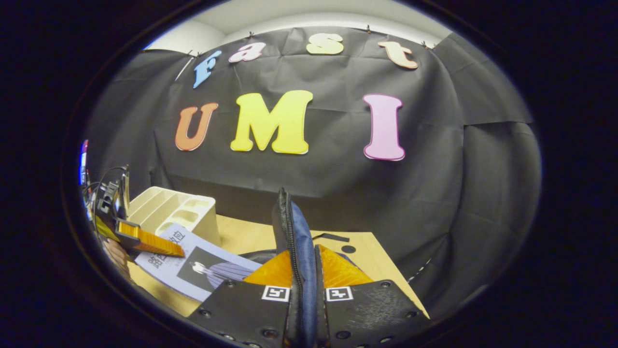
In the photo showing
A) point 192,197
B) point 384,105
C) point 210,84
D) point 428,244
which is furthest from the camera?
point 210,84

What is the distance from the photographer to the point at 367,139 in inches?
20.83

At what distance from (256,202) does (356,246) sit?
463 millimetres

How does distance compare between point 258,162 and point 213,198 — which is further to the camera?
point 258,162

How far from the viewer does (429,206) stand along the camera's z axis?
523 mm

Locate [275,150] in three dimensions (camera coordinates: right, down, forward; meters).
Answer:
(-0.115, -0.173, 0.617)

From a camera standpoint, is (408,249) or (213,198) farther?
(408,249)

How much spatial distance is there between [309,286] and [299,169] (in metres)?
0.549

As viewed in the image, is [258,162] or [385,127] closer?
[385,127]

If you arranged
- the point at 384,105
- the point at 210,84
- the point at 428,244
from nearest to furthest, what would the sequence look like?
the point at 384,105, the point at 428,244, the point at 210,84

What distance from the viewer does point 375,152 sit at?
0.526 meters

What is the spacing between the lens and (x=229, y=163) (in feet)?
2.140

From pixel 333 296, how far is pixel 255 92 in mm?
811

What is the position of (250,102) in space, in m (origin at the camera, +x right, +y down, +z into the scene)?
(-0.246, -0.446, 0.597)

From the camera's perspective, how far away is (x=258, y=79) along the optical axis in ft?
1.891

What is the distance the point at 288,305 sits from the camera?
2.14 inches

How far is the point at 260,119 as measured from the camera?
0.604 meters

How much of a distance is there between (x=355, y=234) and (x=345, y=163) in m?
0.360

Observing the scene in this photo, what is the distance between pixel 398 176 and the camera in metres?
0.540

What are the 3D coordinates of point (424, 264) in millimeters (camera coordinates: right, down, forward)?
(646, 464, 568)

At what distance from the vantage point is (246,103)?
601 mm

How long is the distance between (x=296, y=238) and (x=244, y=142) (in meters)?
0.632

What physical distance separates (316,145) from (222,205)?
1.777ft
